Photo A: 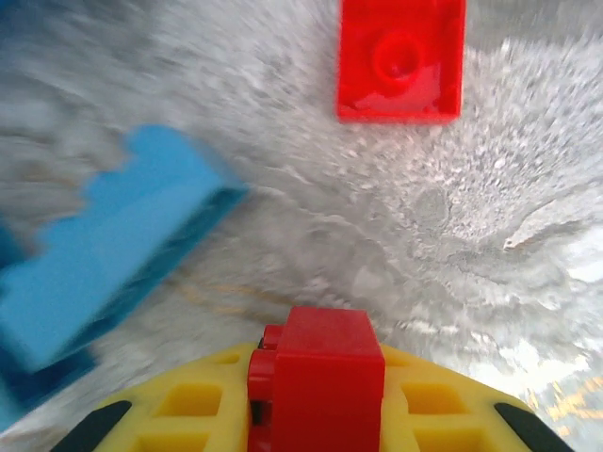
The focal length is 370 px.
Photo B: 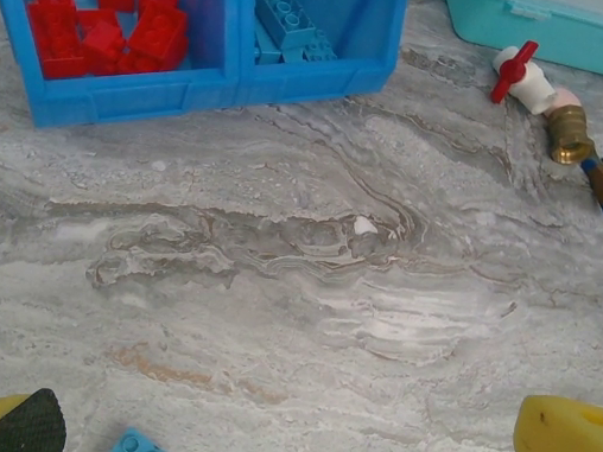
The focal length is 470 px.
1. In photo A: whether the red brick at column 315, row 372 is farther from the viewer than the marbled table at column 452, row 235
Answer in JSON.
{"estimate": false}
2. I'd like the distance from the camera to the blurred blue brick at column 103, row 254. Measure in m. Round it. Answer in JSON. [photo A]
{"estimate_m": 0.08}
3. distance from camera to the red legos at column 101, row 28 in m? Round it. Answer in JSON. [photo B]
{"estimate_m": 0.38}
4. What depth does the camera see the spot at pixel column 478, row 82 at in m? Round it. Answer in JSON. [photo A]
{"estimate_m": 0.11}
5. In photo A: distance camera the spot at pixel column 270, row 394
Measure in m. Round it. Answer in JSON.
{"estimate_m": 0.07}
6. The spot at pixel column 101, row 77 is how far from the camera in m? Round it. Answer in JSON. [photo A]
{"estimate_m": 0.11}
